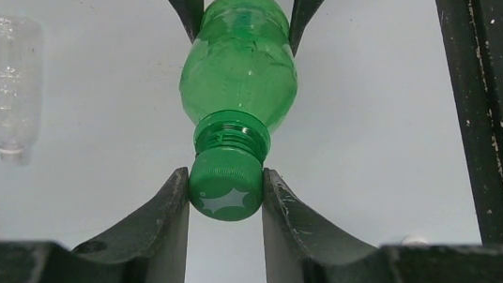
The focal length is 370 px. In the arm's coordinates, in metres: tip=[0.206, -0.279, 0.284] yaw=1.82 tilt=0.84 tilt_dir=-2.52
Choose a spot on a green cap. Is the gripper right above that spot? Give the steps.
Green cap: pixel (225, 178)
Spot straight below the gripper: (227, 173)
Offset right in the image: about 0.006 m
Offset up in the image: about 0.002 m
Image right, in the arm's axes = (cos(yaw), sin(yaw)) = (cos(1.82), sin(1.82)) = (-0.247, 0.969)
Image up, in the arm's axes = (-sin(yaw), cos(yaw)) = (-0.969, -0.247)
Move = offset right * image right + offset up * image up = 0.006 * (-0.247, 0.969) + 0.002 * (-0.969, -0.247) = (-0.003, 0.005) m
New position = tip + move = (0.206, -0.279) + (-0.003, 0.005) = (0.203, -0.274) m
Distance to move = sqrt((-0.003)^2 + 0.005^2) = 0.006 m
Lined up (within 0.02 m)? 0.006 < 0.02, so yes
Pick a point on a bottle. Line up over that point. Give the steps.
Bottle: pixel (238, 87)
Spot straight below the gripper: (227, 173)
Offset right in the image: about -0.003 m
Offset up in the image: about 0.035 m
Image right, in the arm's axes = (cos(yaw), sin(yaw)) = (cos(1.82), sin(1.82)) = (-0.247, 0.969)
Image up, in the arm's axes = (-sin(yaw), cos(yaw)) = (-0.969, -0.247)
Move = offset right * image right + offset up * image up = -0.003 * (-0.247, 0.969) + 0.035 * (-0.969, -0.247) = (-0.033, -0.012) m
New position = tip + move = (0.206, -0.279) + (-0.033, -0.012) = (0.173, -0.291) m
Distance to move = sqrt((-0.033)^2 + (-0.012)^2) = 0.035 m
Lined up to begin with (within 0.02 m)? 0.035 >= 0.02, so no
